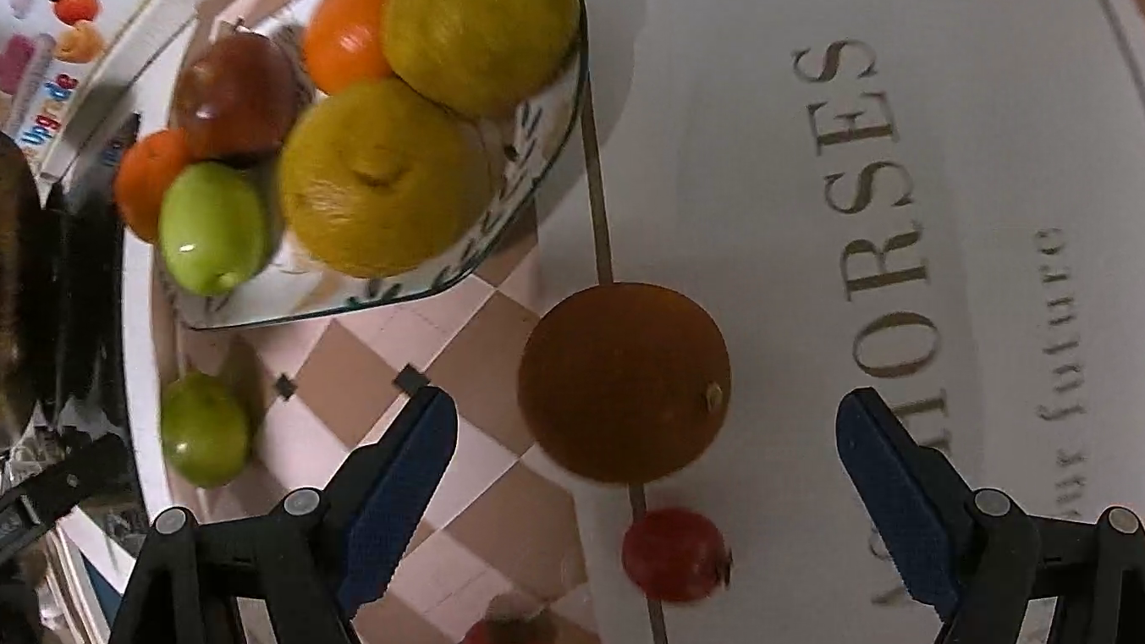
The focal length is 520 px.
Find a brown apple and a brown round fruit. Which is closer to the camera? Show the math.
Brown apple: pixel (236, 101), depth ≈ 16.8 cm
Brown round fruit: pixel (622, 379), depth ≈ 11.8 cm
Comparison: 11.8 < 16.8
Closer to the camera: brown round fruit
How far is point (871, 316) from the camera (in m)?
0.15
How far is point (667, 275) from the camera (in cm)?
16.7
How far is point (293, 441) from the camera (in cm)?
19.6
